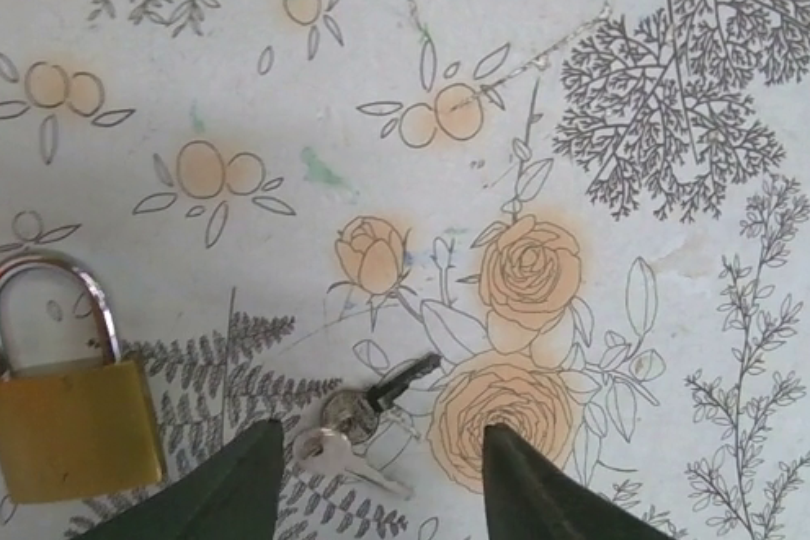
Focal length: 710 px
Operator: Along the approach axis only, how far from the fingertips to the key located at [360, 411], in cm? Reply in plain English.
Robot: The key located at [360, 411] lies ahead of the gripper tips, along the gripper axis, by 2.1 centimetres.
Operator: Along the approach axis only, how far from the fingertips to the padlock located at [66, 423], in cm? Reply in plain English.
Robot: The padlock located at [66, 423] lies ahead of the gripper tips, along the gripper axis, by 0.8 centimetres.
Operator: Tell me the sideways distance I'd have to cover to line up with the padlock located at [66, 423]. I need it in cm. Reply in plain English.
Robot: Lining my fingers up with the padlock located at [66, 423] takes a sideways move of 7.3 centimetres left.
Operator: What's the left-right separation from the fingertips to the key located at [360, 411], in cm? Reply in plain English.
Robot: Compared with the fingertips, the key located at [360, 411] sits off to the side by 0.6 centimetres left.
